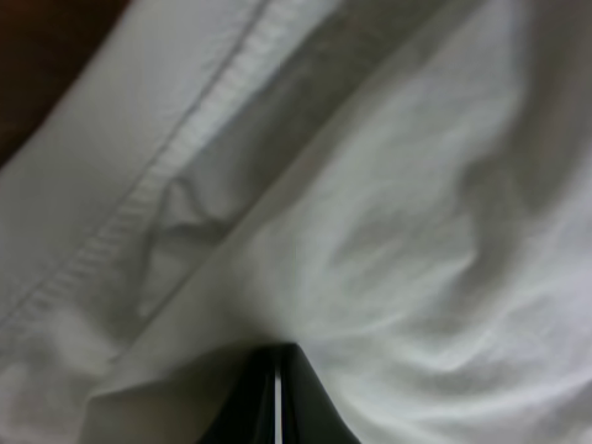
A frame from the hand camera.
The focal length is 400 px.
pixel [52, 232] depth from viewpoint = 7.3 cm.
farther object (pixel [257, 31] | pixel [563, 163]) = Pixel [563, 163].
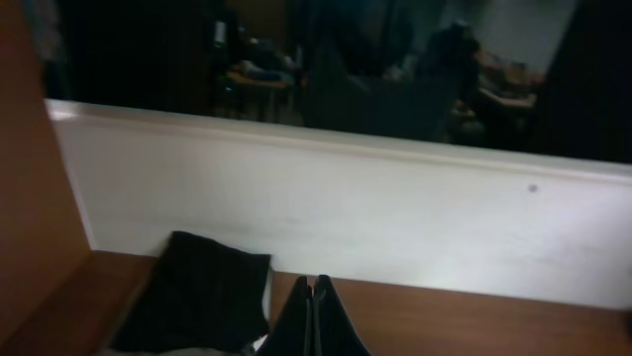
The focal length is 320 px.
pixel [261, 186] depth from viewpoint = 72.7 cm.
